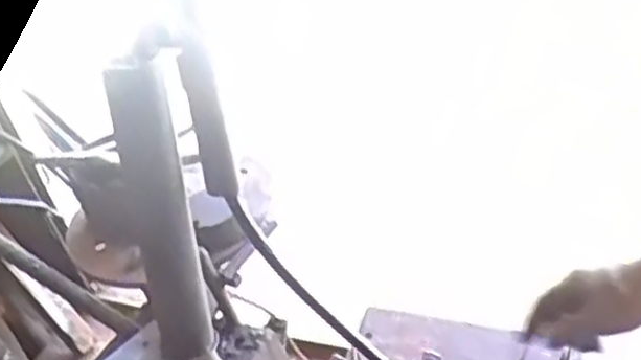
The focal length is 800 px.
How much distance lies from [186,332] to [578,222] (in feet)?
1.53

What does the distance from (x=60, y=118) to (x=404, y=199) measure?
1.01m

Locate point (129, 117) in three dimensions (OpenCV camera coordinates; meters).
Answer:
(-0.150, -0.049, 0.626)

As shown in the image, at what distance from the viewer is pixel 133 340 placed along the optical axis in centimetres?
77.8

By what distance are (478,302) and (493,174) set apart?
1.119ft

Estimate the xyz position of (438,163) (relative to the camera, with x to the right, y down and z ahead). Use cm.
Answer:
(12.8, -1.8, 86.2)

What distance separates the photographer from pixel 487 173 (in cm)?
83.2

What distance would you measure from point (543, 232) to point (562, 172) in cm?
16.9

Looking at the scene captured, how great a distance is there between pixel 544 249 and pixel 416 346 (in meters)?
0.22

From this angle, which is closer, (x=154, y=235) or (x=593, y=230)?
(x=154, y=235)

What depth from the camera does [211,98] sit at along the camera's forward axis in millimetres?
653

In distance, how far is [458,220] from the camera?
966 millimetres

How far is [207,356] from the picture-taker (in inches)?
29.67

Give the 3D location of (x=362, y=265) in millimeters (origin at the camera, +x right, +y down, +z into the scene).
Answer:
(59, 121, 1127)

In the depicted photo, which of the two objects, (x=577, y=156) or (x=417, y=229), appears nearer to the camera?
(x=577, y=156)

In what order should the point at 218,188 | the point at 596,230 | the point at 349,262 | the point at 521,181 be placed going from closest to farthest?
the point at 218,188, the point at 521,181, the point at 596,230, the point at 349,262

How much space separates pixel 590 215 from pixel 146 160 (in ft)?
1.68

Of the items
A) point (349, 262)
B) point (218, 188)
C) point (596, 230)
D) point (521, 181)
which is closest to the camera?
point (218, 188)

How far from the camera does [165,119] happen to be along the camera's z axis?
63.5 centimetres

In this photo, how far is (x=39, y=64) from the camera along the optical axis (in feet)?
5.32

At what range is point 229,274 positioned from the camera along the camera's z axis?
79.9 centimetres

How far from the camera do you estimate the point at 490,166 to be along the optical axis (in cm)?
82.2
